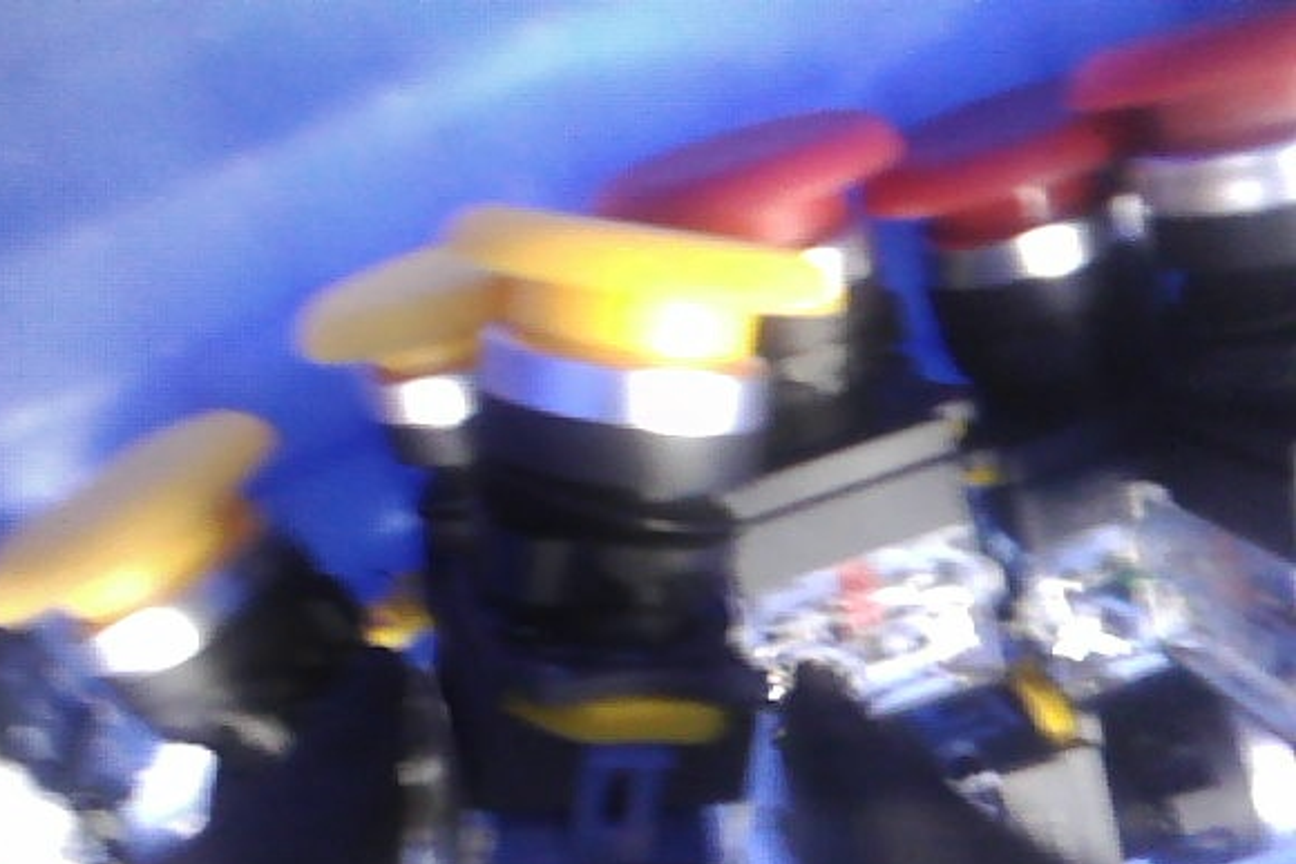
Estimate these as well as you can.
[request] The yellow cap near <157, 523> — how long is it (centimeters)?
[reply] 3.6
[request] Say the depth of the yellow cap near <157, 523>. In centimeters, please.
[reply] 12.2
